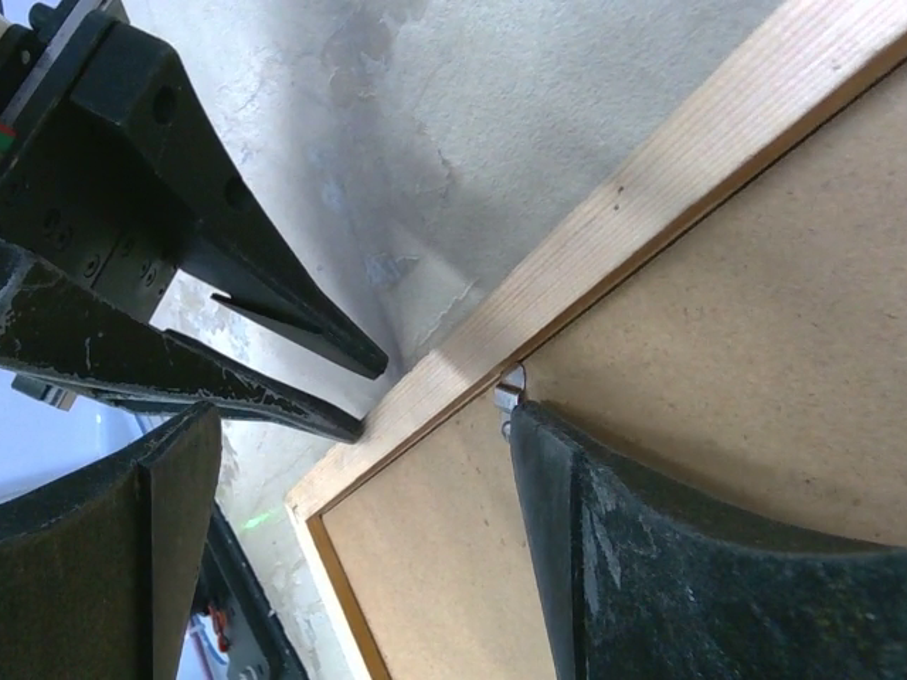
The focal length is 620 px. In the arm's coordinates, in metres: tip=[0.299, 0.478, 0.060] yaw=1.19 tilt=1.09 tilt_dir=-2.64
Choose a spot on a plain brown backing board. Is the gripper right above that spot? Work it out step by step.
Plain brown backing board: pixel (760, 364)
Going straight down, the gripper lands at: (442, 392)
Offset right in the picture ≈ 0.070 m
Offset up in the picture ≈ 0.025 m
Picture right, in the arm's axes = (cos(yaw), sin(yaw)) = (cos(1.19), sin(1.19)) = (0.372, 0.928)
Picture up, in the arm's axes = (-sin(yaw), cos(yaw)) = (-0.928, 0.372)
Move = offset right · picture right + offset up · picture up = 0.070 · (0.372, 0.928) + 0.025 · (-0.928, 0.372) = (0.003, 0.074) m
Target = tip + move = (0.299, 0.478) + (0.003, 0.074) = (0.302, 0.552) m
Length of the move = √(0.003² + 0.074²) = 0.074 m
Lined up (within 0.02 m)? 0.074 ≥ 0.02, so no
